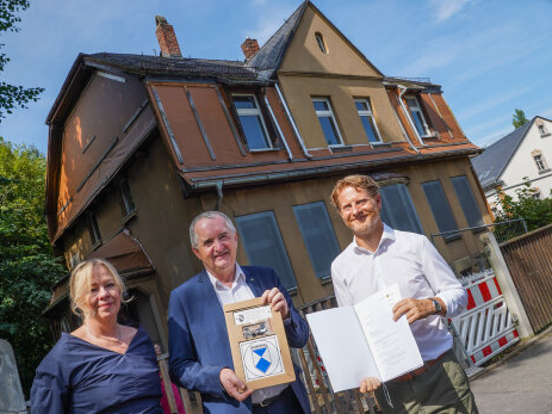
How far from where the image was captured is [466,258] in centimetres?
1452

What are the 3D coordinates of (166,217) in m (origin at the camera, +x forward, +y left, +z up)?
(11.58, 2.85, -0.28)

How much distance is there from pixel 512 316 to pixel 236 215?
20.1 feet

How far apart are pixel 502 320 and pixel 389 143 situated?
8917 millimetres

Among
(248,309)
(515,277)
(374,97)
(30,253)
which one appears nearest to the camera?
(248,309)

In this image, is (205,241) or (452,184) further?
(452,184)

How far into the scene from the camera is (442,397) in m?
2.45

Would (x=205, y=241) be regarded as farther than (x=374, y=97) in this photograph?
No

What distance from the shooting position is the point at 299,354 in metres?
4.81

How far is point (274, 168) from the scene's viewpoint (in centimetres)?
1192

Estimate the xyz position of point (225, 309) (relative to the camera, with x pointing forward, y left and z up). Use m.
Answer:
(2.39, 0.27, -0.55)

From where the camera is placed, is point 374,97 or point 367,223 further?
point 374,97

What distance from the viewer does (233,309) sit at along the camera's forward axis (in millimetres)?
2387

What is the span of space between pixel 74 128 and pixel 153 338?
8137 millimetres

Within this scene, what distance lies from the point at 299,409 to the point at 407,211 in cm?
1254

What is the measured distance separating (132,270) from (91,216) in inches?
186

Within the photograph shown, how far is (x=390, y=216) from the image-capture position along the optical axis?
45.2 feet

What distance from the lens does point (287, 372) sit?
2322mm

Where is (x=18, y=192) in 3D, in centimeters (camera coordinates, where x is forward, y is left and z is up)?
(2424, 1408, 79)

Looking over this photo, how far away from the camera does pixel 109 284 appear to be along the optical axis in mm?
2653

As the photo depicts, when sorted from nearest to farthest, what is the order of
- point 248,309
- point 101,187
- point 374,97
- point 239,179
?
point 248,309, point 239,179, point 101,187, point 374,97

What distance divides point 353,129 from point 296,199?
157 inches

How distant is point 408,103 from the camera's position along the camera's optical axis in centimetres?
1792
